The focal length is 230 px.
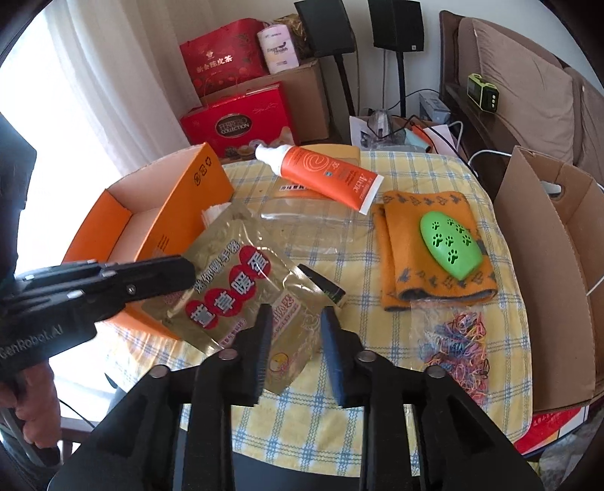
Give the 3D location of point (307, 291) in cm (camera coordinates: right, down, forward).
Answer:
(0.7, 2.8, 15.7)

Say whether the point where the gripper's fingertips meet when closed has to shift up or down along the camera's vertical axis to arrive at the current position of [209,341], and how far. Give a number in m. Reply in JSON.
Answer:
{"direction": "down", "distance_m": 0.021}

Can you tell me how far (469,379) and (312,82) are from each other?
73.7 cm

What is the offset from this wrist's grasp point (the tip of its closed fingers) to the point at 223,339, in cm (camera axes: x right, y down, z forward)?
(-4.8, 2.1, 0.7)

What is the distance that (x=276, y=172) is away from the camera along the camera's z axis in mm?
212

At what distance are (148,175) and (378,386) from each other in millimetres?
432

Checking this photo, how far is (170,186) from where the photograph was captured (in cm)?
34.9

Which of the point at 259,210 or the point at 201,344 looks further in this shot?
the point at 259,210

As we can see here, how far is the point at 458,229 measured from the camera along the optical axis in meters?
0.172

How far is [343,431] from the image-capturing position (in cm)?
13.8

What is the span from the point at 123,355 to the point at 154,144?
516 mm

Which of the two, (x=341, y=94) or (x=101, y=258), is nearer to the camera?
(x=101, y=258)

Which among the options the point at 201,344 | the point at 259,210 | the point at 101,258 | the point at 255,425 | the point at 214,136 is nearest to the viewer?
the point at 201,344

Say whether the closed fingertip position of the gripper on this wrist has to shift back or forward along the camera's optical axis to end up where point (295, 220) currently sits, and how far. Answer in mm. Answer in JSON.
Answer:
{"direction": "forward", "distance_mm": 74}

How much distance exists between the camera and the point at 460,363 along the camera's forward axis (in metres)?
0.132

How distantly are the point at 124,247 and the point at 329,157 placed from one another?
0.402m

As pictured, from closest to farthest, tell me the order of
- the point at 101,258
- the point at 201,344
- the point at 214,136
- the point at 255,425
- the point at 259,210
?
the point at 201,344, the point at 255,425, the point at 259,210, the point at 101,258, the point at 214,136

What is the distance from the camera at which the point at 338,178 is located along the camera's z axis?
7.38 inches

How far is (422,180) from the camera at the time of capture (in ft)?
0.890

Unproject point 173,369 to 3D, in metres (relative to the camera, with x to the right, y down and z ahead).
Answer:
(-0.131, 0.126, 0.199)

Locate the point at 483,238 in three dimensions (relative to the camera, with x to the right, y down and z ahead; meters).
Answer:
(0.210, -0.014, 0.198)

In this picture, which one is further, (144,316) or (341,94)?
(341,94)

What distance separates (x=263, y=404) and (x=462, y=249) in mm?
215

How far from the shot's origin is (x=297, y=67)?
54.1 centimetres

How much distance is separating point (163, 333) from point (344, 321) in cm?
17.8

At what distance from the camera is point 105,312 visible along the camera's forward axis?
69 millimetres

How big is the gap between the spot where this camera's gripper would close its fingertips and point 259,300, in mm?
29
